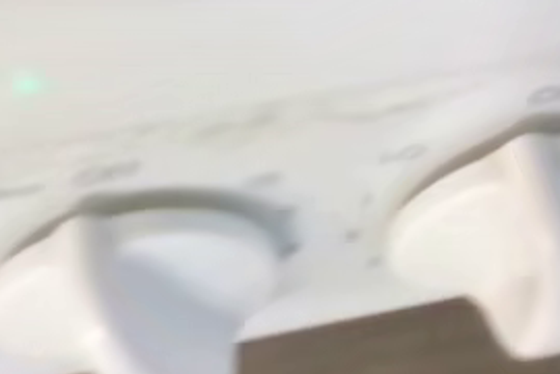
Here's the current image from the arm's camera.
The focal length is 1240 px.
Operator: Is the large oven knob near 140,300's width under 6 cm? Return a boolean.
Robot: True
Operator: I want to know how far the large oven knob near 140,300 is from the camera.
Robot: 18.9 cm
